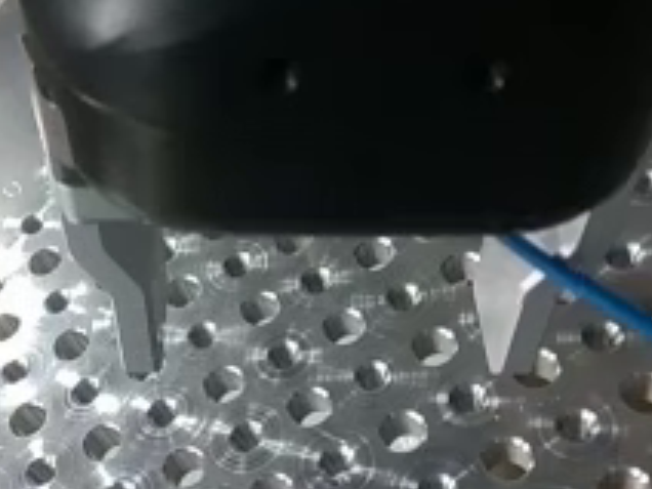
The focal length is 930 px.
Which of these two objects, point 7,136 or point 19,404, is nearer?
point 19,404

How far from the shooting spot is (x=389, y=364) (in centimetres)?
19.1

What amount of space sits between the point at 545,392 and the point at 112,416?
0.09 metres

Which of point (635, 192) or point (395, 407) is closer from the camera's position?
point (395, 407)

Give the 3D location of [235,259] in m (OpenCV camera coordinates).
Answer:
(-0.021, 0.004, 0.216)

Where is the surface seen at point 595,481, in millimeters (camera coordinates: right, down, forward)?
(48, 42, 168)

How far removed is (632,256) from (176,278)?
99 millimetres

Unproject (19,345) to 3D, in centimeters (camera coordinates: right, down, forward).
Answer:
(-7.2, 2.4, 21.3)

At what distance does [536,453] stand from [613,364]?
0.93 inches

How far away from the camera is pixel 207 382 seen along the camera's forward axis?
0.20 m

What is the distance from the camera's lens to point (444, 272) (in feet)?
0.66

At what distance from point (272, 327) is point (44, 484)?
58 millimetres

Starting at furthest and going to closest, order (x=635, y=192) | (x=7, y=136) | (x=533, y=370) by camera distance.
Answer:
1. (x=7, y=136)
2. (x=635, y=192)
3. (x=533, y=370)

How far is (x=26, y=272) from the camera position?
0.744 ft

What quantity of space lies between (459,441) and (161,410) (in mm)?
63

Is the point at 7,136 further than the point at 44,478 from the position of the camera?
Yes

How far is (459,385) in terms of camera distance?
7.28 inches

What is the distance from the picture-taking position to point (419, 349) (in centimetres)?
19.2

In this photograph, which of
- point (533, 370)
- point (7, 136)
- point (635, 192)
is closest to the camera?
point (533, 370)

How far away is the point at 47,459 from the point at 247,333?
1.99 inches

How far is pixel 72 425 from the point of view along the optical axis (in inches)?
7.75

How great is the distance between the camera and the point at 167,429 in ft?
0.63

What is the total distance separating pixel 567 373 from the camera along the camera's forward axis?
18.2 centimetres
